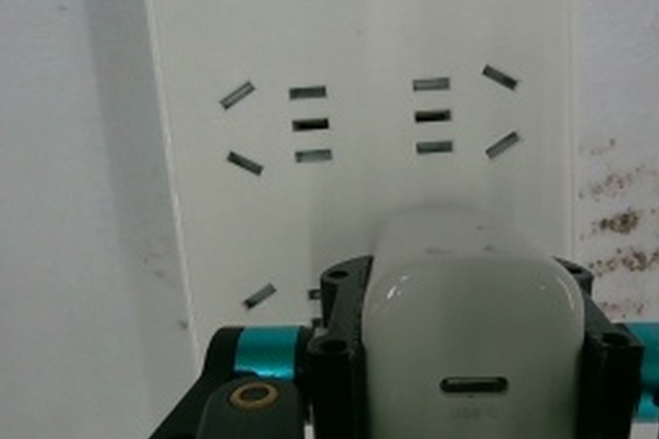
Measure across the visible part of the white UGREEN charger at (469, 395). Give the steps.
Physical span ≈ 2.9 cm
Endpoints: (368, 395), (575, 395)
Apparent span = 575 - 368 = 207 px
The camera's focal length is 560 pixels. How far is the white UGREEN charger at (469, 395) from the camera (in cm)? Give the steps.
Distance from the camera = focal length × physical span / apparent span = 560 × 2.9 / 207 = 7.8 cm
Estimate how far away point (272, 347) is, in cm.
8.5
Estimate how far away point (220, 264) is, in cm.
12.0
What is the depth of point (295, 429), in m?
0.06
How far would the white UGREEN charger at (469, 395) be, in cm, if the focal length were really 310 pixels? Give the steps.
Distance from the camera = focal length × physical span / apparent span = 310 × 2.9 / 207 = 4.3 cm
